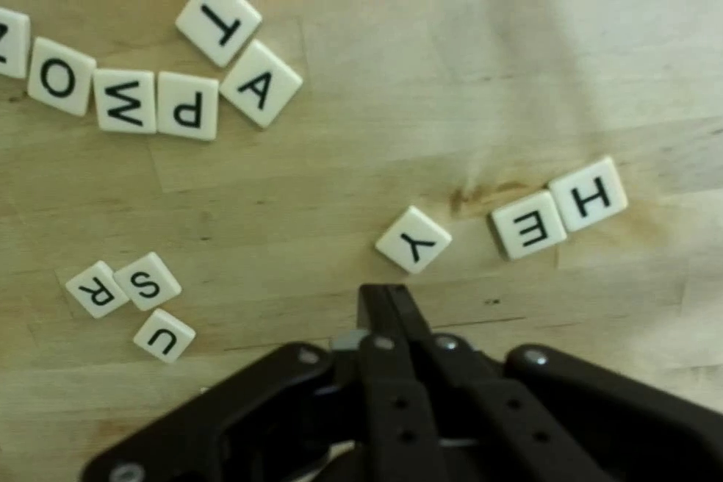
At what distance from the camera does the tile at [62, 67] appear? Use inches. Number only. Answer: 6
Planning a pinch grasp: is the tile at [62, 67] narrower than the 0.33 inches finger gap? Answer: No.
